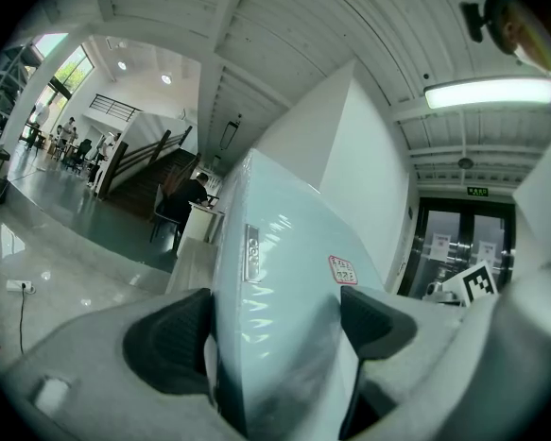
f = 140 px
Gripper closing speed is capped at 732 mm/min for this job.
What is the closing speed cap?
732 mm/min
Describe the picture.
A gripper holds a pale blue, shiny plastic-wrapped item in a large white indoor space with stairs, a seated person, and glass doors in the background.
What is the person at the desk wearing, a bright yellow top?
No, the person seated at the desk is wearing dark clothing.
Is distance camera to the surface at 358,162 smaller than 160cm? Reply YES or NO.
YES
Depth estimate for the point near 280,303, please. Give it in centimetres. Number only.
6.6
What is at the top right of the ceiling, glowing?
A long white light fixture
How long would a straight line from the surface at 318,342 to the point near 280,303 be? Give it in centimetres. Number only.
3.4
